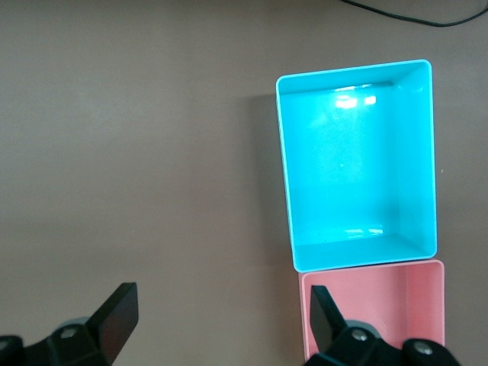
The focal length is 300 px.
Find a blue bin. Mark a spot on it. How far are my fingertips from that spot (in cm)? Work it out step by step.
Where the fingertips would meet: pixel (226, 291), depth: about 16.4 cm
Blue bin: pixel (356, 125), depth: about 55.8 cm
Ahead = object depth - fingertip depth = 55.8 - 16.4 = 39.4 cm
Right of the fingertips: about 22.1 cm
Down from the fingertips: about -17.1 cm
Total distance = sqrt(ahead^2 + right^2 + down^2) = sqrt(39.4^2 + 22.1^2 + (-17.1)^2) = 48.3 cm
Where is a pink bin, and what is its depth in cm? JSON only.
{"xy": [397, 297], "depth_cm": 60.1}
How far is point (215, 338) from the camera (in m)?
0.615
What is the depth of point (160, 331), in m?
0.613
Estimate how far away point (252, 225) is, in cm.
58.3
